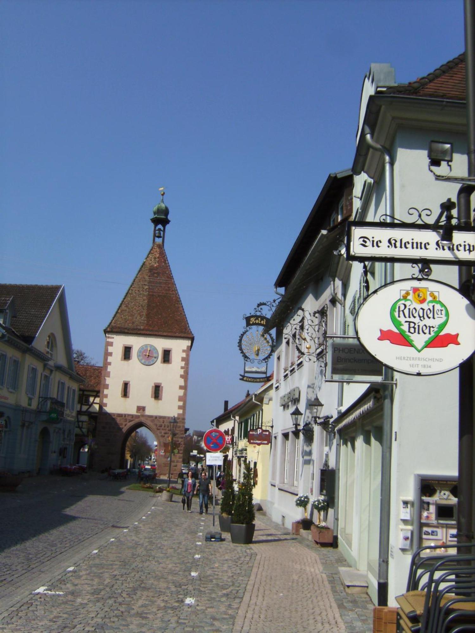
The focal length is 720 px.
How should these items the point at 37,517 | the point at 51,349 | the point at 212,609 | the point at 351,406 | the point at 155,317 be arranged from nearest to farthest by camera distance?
the point at 212,609 < the point at 351,406 < the point at 37,517 < the point at 51,349 < the point at 155,317

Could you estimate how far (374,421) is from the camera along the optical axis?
1090cm

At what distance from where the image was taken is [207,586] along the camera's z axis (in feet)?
34.0

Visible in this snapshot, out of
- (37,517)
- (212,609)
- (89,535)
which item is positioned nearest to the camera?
(212,609)

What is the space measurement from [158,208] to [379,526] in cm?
5458

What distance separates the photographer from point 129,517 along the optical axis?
71.4ft

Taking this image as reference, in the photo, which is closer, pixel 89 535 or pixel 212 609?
pixel 212 609

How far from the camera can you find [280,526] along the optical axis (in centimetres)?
2278

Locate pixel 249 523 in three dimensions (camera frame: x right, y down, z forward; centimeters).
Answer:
(27, 468, 1622)

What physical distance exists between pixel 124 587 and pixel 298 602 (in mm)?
2380

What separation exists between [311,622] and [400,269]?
14.3ft

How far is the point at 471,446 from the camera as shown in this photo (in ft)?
15.1

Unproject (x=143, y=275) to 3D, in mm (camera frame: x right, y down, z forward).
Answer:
(-7574, -3271, 57719)

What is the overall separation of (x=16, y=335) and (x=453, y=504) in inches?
1321

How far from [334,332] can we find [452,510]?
28.3ft

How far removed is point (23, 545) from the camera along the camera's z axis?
43.8ft

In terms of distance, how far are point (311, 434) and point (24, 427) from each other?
82.1ft

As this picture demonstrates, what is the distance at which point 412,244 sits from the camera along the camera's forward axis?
5078mm

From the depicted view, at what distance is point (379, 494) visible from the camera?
10445 mm

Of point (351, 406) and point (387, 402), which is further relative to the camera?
point (351, 406)

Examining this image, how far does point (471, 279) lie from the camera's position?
5.08 m

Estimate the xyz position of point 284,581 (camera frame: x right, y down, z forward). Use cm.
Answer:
(73, 413, 1118)
